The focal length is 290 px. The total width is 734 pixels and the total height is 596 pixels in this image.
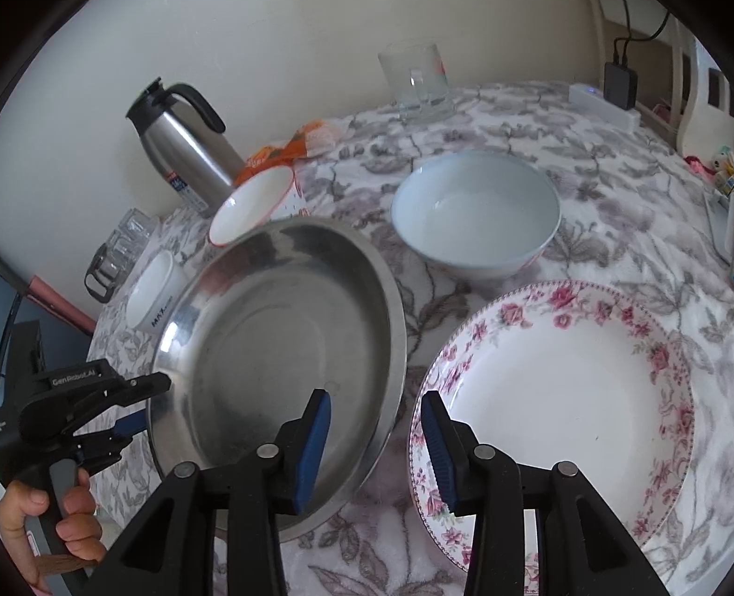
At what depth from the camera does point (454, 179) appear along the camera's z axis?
0.672 feet

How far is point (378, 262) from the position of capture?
0.161 metres

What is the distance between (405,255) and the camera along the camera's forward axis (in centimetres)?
23.2

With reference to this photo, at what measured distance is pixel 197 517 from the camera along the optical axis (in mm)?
47

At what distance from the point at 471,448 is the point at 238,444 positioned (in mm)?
166

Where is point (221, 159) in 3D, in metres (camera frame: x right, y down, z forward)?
(-0.242, -0.236, 0.395)

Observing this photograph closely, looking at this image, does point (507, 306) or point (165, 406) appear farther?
point (165, 406)

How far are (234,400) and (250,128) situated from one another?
53.7 cm

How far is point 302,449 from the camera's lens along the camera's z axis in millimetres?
75

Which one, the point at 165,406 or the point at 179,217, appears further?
the point at 179,217

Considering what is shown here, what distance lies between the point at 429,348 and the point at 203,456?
0.189 metres

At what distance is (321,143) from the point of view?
14.22 inches

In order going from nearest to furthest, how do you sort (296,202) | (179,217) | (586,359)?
(586,359)
(296,202)
(179,217)

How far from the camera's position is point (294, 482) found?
63mm

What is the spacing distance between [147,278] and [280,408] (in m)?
0.320

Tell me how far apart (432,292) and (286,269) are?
0.382ft

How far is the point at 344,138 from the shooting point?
1.268 feet

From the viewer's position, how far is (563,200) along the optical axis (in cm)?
20.1

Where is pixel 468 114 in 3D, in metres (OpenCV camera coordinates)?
(0.138, -0.258, 0.321)

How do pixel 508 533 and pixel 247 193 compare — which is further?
pixel 247 193

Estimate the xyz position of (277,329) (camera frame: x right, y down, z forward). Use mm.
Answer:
(-67, 23, 207)

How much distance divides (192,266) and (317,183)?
22.2cm

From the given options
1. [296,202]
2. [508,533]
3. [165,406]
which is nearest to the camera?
[508,533]
